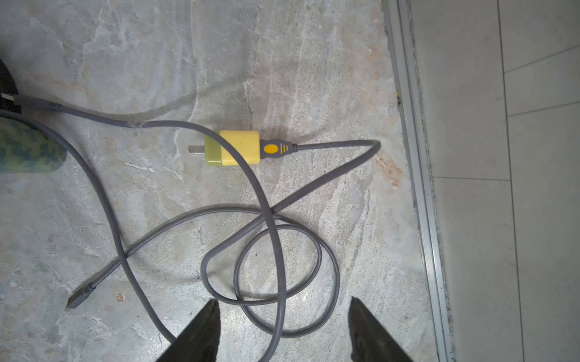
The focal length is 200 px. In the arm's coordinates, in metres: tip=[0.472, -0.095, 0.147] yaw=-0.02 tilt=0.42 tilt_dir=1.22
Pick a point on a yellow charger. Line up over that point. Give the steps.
Yellow charger: pixel (246, 144)
Where the gripper would land: (266, 233)
Error right in the picture ≈ -0.019 m
Error up in the picture ≈ 0.084 m
Picture right, in the arm's axes = (cos(yaw), sin(yaw)) = (cos(-0.02), sin(-0.02)) = (1.000, -0.020)
Picture up, in the arm's axes = (-sin(yaw), cos(yaw)) = (0.020, 1.000)
Move = error right · picture right + error up · picture up = -0.019 · (1.000, -0.020) + 0.084 · (0.020, 1.000) = (-0.017, 0.084) m
Goal = tip + move = (0.472, -0.095) + (-0.017, 0.084) = (0.455, -0.011) m
Distance to move = √((-0.017)² + 0.084²) = 0.086 m
Lined up already (within 0.02 m)? 0.086 ≥ 0.02, so no
